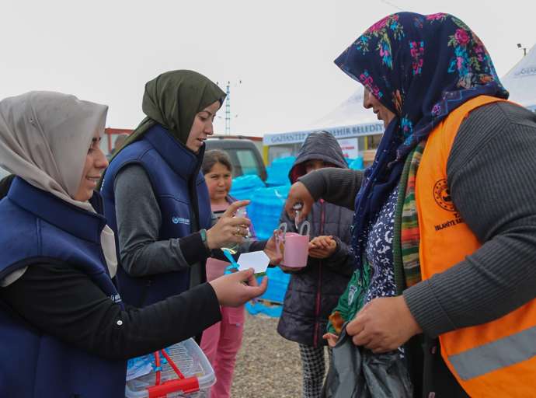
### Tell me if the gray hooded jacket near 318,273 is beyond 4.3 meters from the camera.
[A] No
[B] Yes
A

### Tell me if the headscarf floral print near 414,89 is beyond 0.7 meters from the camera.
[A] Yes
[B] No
A

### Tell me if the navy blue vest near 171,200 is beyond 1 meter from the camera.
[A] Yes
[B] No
A

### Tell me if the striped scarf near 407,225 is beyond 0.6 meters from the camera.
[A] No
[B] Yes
B

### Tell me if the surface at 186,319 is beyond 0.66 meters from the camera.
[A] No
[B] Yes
B

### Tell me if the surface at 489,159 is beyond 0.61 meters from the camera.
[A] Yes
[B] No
A

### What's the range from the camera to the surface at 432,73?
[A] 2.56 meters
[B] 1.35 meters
B

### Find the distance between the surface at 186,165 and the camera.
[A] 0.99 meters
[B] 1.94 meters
B

